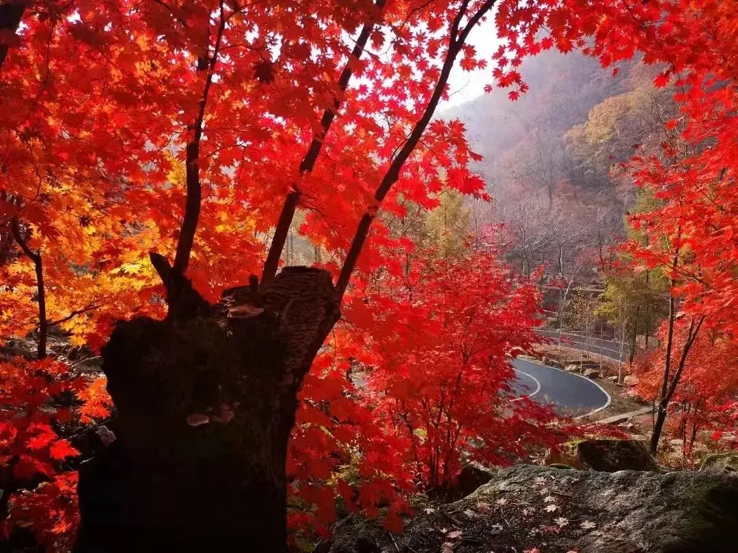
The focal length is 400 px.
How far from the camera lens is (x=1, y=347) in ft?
29.9

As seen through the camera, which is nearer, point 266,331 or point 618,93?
point 266,331

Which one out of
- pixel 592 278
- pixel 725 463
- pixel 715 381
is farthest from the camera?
pixel 592 278

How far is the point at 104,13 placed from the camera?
2.84m

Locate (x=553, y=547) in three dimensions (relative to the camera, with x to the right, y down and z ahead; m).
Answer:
(1.61, 2.37, 3.50)

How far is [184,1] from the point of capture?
105 inches

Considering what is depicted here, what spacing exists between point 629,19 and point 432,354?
392cm

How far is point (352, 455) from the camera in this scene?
4.93 m

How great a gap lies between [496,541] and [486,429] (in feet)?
5.50

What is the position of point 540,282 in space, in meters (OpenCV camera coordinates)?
(13.77, 0.47, 32.25)

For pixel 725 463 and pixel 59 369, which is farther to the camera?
pixel 725 463

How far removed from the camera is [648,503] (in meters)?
3.62

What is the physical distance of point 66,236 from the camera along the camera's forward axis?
442cm

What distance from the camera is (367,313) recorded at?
356 centimetres

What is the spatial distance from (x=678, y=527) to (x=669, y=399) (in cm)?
699

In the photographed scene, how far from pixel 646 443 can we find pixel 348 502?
34.1 ft

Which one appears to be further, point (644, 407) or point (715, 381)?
point (644, 407)

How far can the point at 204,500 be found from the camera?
7.11 ft

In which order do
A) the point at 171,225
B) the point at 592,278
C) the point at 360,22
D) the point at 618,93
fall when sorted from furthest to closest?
the point at 618,93 → the point at 592,278 → the point at 171,225 → the point at 360,22

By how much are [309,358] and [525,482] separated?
11.4ft

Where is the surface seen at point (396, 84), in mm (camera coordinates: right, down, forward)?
(282, -1963, 4090)

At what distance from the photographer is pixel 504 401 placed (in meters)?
5.82

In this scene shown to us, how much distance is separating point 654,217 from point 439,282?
362 cm
